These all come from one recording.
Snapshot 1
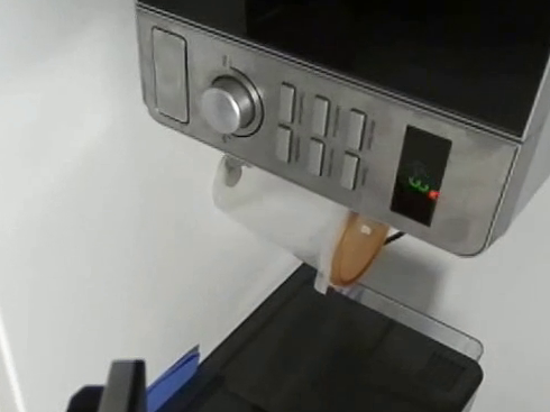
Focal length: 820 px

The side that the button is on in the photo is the left.
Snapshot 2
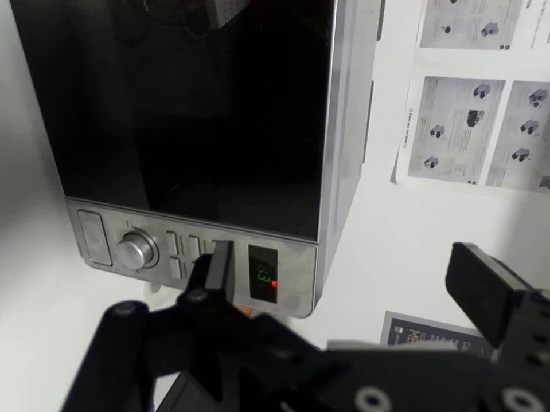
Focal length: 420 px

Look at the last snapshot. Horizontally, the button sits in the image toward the left.
